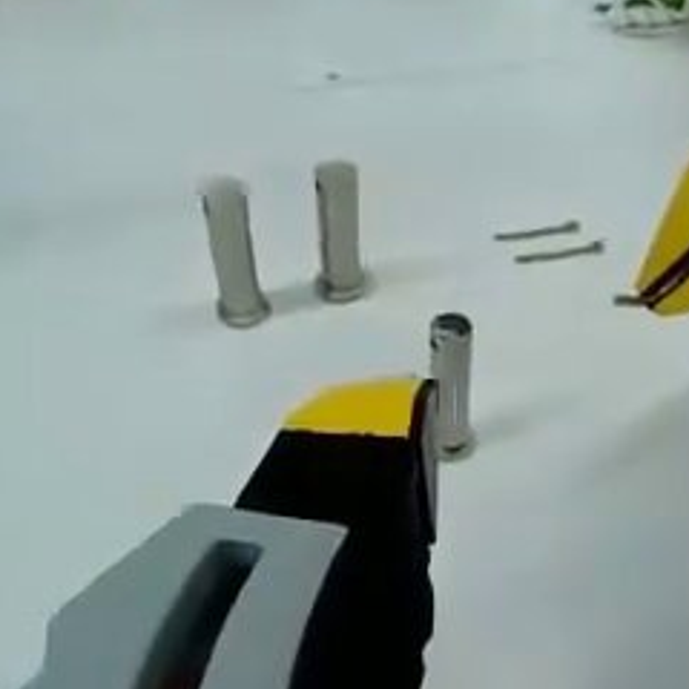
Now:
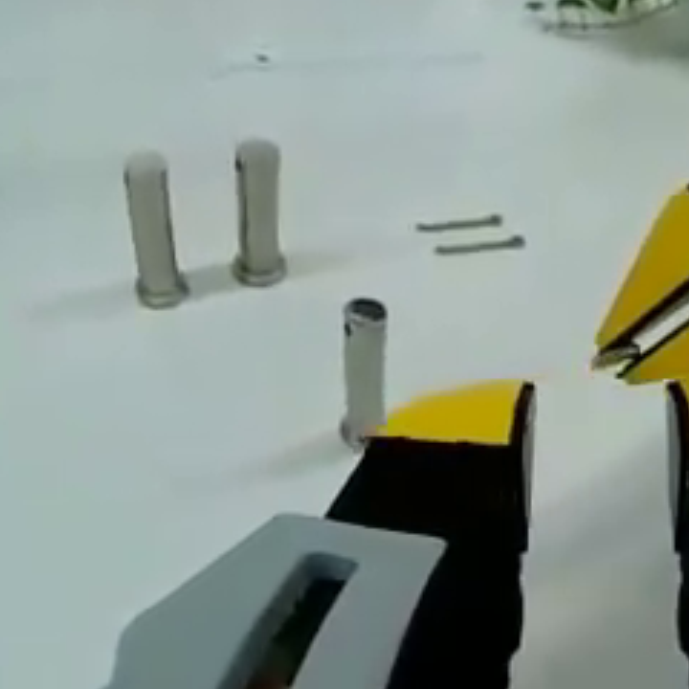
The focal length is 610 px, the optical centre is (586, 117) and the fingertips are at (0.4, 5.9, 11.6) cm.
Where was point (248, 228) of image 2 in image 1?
[329, 247]
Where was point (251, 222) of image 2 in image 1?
[331, 241]
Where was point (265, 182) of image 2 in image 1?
[344, 201]
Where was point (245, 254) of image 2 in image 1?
[327, 272]
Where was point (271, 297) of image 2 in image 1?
[354, 312]
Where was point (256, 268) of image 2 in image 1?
[339, 285]
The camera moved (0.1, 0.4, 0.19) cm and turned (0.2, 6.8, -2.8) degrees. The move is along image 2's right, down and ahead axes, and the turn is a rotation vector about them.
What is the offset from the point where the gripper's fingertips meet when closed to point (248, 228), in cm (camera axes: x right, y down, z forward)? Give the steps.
Same point in image 1: (329, 247)
Lens distortion: too large to triangulate
Estimated depth ≈ 23.5 cm
Right of the camera ≈ -14.9 cm
Down from the camera ≈ 4.9 cm
Offset = (right, down, depth) − fingertips = (-14.9, 4.9, 23.5) − (0.4, 5.9, 11.6) = (-15.3, -1.0, 11.9) cm
Is that point where the fingertips would close? no
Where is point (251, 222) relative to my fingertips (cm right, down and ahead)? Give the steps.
Same point in image 1: (331, 241)
Lens distortion: too large to triangulate
Estimated depth ≈ 23.4 cm
Right of the camera ≈ -14.6 cm
Down from the camera ≈ 4.6 cm
Offset = (right, down, depth) − fingertips = (-14.6, 4.6, 23.4) − (0.4, 5.9, 11.6) = (-15.0, -1.3, 11.8) cm
Is that point where the fingertips would close? no
